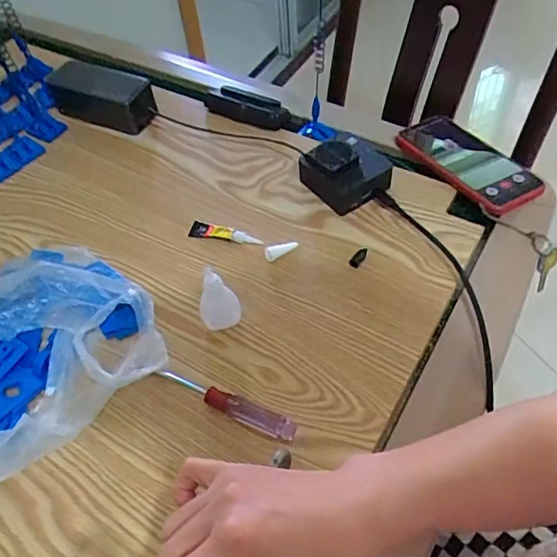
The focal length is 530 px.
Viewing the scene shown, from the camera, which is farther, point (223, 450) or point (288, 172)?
point (288, 172)

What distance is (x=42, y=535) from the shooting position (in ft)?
1.29

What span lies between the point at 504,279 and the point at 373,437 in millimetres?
258

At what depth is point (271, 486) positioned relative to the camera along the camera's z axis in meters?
0.29

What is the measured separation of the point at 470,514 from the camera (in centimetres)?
32.7

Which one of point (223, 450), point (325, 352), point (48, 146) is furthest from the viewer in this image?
point (48, 146)

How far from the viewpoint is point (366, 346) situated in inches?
18.65

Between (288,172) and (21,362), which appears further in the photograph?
(288,172)

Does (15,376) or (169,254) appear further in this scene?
(169,254)

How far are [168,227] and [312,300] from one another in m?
0.18

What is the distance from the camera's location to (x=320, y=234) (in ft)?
1.82

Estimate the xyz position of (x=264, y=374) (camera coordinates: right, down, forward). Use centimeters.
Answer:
(-1.2, 8.3, 46.0)

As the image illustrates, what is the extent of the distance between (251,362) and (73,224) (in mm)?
267

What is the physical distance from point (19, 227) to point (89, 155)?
0.411 feet

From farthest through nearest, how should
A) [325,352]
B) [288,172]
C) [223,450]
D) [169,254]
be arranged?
[288,172]
[169,254]
[325,352]
[223,450]

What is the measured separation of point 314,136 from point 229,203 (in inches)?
5.99

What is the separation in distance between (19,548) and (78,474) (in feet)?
0.20

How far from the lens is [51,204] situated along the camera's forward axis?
0.61m

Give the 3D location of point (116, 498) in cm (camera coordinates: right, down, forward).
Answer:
(-12.3, 16.8, 40.7)

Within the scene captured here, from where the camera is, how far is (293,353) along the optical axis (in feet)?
1.55

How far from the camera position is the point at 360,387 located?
0.45 metres

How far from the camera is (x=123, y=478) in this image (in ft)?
1.36

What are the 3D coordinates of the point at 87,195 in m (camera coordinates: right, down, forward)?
(-0.218, -0.095, 0.609)
